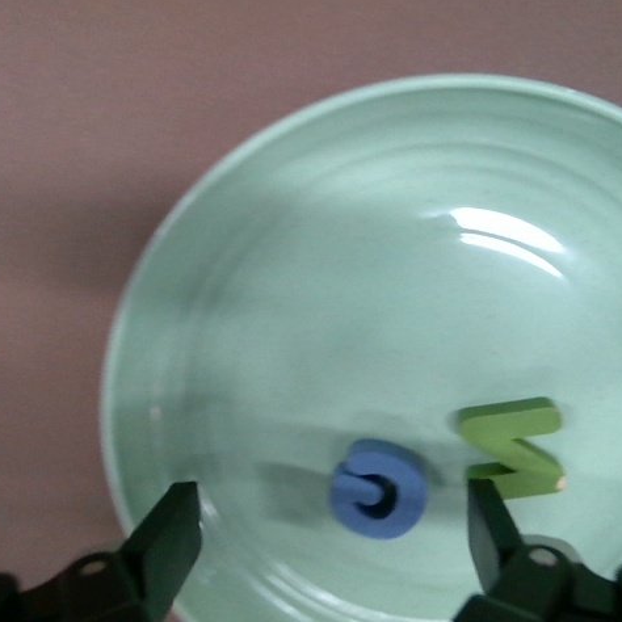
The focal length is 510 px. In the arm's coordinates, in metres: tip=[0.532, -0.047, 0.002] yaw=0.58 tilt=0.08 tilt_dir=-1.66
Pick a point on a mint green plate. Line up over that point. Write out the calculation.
Mint green plate: pixel (423, 248)
Spot straight below the gripper: (333, 493)
Error right in the image ≈ 0.028 m
Error up in the image ≈ 0.078 m
Image right, in the arm's axes = (cos(yaw), sin(yaw)) = (cos(0.58), sin(0.58)) = (0.836, 0.548)
Image up, in the arm's axes = (-sin(yaw), cos(yaw)) = (-0.548, 0.836)
Move = error right * image right + error up * image up = 0.028 * (0.836, 0.548) + 0.078 * (-0.548, 0.836) = (-0.019, 0.081) m
Target = tip + move = (0.532, -0.047) + (-0.019, 0.081) = (0.513, 0.034) m
Length of the move = sqrt((-0.019)^2 + 0.081^2) = 0.083 m
Already lined up (within 0.02 m)? 0.083 >= 0.02, so no
